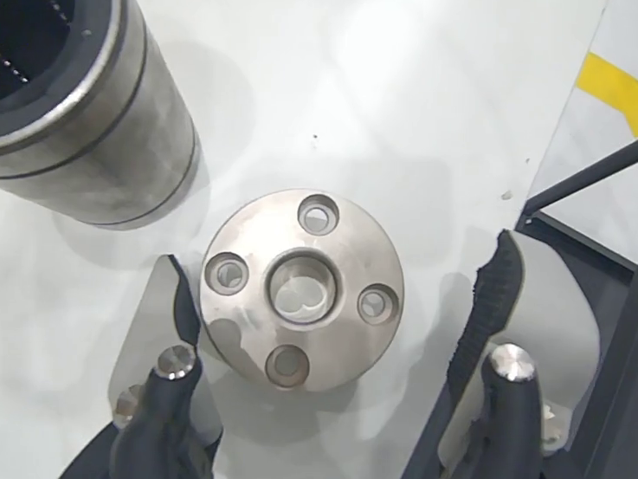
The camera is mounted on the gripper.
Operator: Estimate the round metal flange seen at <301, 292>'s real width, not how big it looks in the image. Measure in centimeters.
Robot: 5.4 centimeters
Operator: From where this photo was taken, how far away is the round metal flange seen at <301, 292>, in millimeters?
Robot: 113 millimeters
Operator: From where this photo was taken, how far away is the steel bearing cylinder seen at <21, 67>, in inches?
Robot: 4.0 inches
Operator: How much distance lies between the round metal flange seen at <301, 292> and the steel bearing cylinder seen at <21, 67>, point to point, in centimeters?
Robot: 9.1 centimeters
